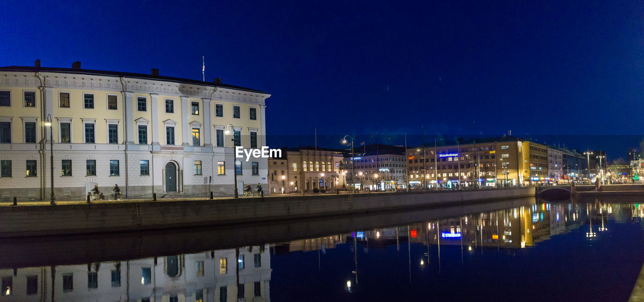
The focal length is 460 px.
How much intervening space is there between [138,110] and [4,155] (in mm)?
14124

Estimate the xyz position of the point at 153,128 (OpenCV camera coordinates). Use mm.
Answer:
(-19993, -2659, 54854)

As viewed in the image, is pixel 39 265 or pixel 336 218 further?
pixel 336 218

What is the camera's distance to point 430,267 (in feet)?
81.0

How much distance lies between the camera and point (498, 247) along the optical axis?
32.2 m

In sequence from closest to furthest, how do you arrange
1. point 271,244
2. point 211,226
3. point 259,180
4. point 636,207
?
point 271,244 → point 211,226 → point 259,180 → point 636,207

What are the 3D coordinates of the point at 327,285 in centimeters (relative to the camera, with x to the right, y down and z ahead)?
(27, 607, 2081)

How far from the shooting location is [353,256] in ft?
94.8

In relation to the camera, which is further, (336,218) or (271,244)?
(336,218)

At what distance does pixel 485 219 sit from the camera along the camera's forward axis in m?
56.2

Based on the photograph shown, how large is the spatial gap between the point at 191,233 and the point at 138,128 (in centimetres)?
1966

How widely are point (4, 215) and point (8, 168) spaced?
15.0 metres

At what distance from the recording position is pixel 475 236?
3869 centimetres

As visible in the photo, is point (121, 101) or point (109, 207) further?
point (121, 101)

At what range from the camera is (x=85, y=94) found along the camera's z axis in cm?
5138

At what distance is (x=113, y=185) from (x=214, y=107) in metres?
15.6

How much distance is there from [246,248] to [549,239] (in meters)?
24.0

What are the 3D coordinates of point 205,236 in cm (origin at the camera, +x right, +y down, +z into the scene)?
(-980, 719, 3889)

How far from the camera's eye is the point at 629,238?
36.2 m

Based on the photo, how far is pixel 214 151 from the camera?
194ft

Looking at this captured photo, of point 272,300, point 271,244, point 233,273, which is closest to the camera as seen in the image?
point 272,300

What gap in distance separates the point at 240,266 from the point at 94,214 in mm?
19644

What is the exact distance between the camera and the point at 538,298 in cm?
1787
